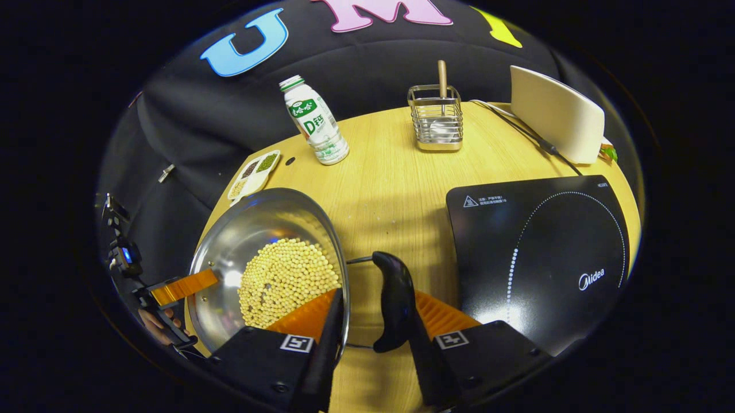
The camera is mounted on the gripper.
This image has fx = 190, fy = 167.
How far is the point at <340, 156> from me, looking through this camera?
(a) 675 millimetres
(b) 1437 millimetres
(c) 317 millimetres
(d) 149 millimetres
(c) 317 millimetres
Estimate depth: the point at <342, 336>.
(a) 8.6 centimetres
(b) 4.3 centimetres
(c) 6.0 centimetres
(a) 8.6 centimetres
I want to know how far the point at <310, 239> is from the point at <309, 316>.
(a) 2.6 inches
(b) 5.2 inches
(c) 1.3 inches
(b) 5.2 inches
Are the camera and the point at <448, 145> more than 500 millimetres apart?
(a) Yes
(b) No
(b) No
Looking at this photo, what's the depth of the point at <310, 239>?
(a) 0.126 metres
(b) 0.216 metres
(b) 0.216 metres
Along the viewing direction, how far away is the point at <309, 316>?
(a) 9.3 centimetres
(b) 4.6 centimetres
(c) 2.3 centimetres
(a) 9.3 centimetres
